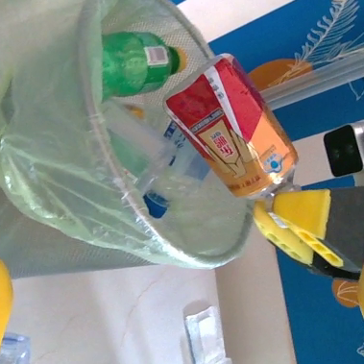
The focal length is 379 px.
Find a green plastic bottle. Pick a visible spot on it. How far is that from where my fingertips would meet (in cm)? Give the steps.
Where the fingertips would meet: at (184, 278), depth ≈ 9.4 cm
Green plastic bottle: at (135, 62), depth ≈ 33.4 cm
Ahead = object depth − fingertip depth = 33.4 − 9.4 = 24.0 cm
Right of the fingertips ≈ -4.0 cm
Down from the fingertips ≈ -10.1 cm
Total distance = √(ahead² + right² + down²) = √(24.0² + (-4.0)² + (-10.1)²) = 26.3 cm
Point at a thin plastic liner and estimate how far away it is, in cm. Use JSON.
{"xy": [34, 81], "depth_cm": 24.9}
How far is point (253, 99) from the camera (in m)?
0.257
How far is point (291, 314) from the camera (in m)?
0.786
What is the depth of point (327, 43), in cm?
79.3
